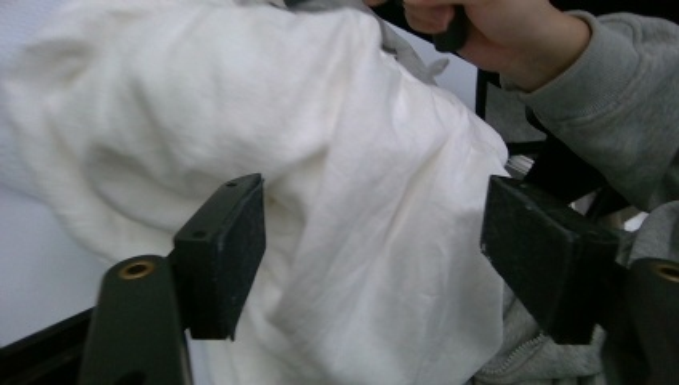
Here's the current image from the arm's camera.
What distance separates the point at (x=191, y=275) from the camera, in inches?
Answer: 2.8 inches
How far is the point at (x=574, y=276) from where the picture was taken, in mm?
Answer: 73 millimeters
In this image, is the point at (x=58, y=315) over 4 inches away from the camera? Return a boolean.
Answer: true
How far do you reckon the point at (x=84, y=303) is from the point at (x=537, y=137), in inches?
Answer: 63.4 inches
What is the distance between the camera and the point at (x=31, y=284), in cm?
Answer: 23.5 centimeters
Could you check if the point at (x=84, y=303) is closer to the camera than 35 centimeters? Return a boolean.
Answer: true
